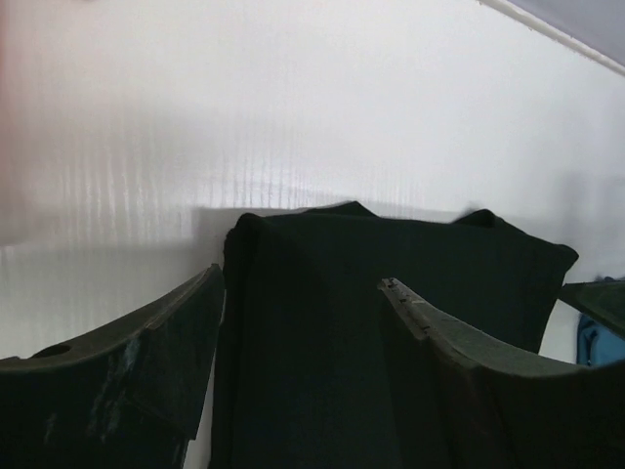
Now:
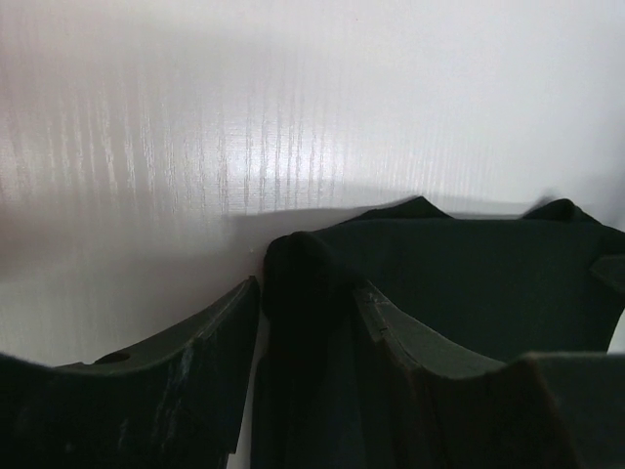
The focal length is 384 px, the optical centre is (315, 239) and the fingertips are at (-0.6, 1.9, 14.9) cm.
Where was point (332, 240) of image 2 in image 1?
[283, 228]
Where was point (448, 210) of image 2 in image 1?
[381, 213]
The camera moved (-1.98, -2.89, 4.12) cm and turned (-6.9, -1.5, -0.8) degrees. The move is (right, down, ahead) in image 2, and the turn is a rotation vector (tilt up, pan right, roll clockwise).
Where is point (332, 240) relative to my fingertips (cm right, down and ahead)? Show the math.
In image 1: (283, 228)
Lens distortion: small
Corrected for the turn = (283, 228) rotated by (6.9, 1.5, 0.8) degrees = (293, 181)
Parallax in y = 181 − 240 = -59 px
Pixels from centre = 181 − 239 = -58 px
Depth = (focal length × move down − pixels from centre × move ahead) ÷ parallax = (384 × (-2.89) − (-58) × 4.12) ÷ (-59) = (-1109.76 − (-238.96)) ÷ (-59) = -870.8 ÷ (-59) = 14.8 cm
Right of the camera = (x − centre x) × depth ÷ focal length = (332 − 315) × 14.8 ÷ 384 = 0.7 cm
Down from the camera = (y − centre y) × depth ÷ focal length = (240 − 239) × 14.8 ÷ 384 = 0.0 cm
From the fingertips = (right, down, depth) − fingertips = (0.7, 0.0, 14.8) − (-0.6, 1.9, 14.9) = (1.3, -1.9, -0.1) cm
Would closing now pinch that exact spot? maybe
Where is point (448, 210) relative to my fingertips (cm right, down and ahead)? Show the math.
In image 1: (381, 213)
Lens distortion: small
Corrected for the turn = (381, 213) rotated by (6.9, 1.5, 0.8) degrees = (393, 167)
Parallax in x = 393 − 448 = -55 px
Pixels from centre = 393 − 315 = 78 px
Depth = (focal length × move right − pixels from centre × move ahead) ÷ parallax = (384 × (-1.98) − 78 × 4.12) ÷ (-55) = (-760.32 − 321.36) ÷ (-55) = -1081.68 ÷ (-55) = 19.7 cm
Right of the camera = (x − centre x) × depth ÷ focal length = (448 − 315) × 19.7 ÷ 384 = 6.8 cm
Down from the camera = (y − centre y) × depth ÷ focal length = (210 − 239) × 19.7 ÷ 384 = -1.5 cm
From the fingertips = (right, down, depth) − fingertips = (6.8, -1.5, 19.7) − (-0.6, 1.9, 14.9) = (7.4, -3.4, 4.8) cm
Would closing now pinch that exact spot? no
